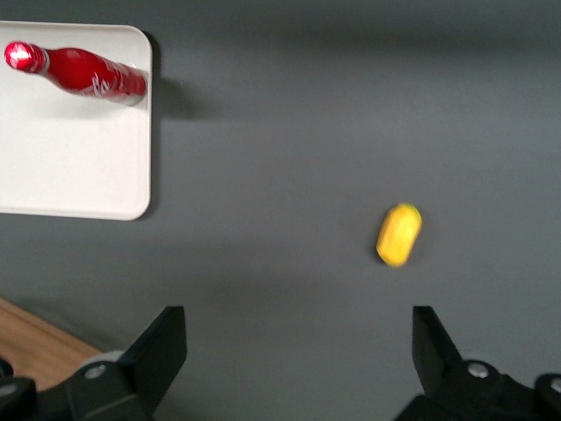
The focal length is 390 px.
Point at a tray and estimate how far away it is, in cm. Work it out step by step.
Location: (72, 153)
Edges: (70, 216), (73, 24)
Size in the image = sqrt((73 - 70)^2 + (216 - 24)^2) = 192 px
True size ≈ 27.1 cm
Distance = focal length * true size / size in the image = 390 * 27.1 / 192 = 55.0 cm
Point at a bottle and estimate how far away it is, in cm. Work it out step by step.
Location: (79, 71)
Edges: (68, 91), (82, 50)
Size in the image = sqrt((82 - 68)^2 + (91 - 50)^2) = 43 px
True size ≈ 4.7 cm
Distance = focal length * true size / size in the image = 390 * 4.7 / 43 = 42.6 cm
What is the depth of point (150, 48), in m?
0.528
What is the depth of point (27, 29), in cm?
53.1
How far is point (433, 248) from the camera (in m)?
0.538
